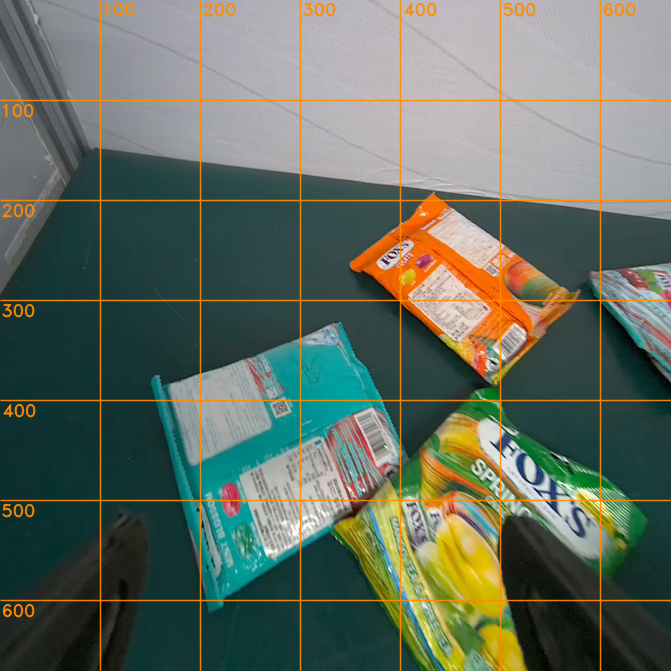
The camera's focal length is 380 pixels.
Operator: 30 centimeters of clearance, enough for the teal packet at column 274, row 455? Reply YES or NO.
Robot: YES
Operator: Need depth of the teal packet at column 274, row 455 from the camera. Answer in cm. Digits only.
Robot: 24.5
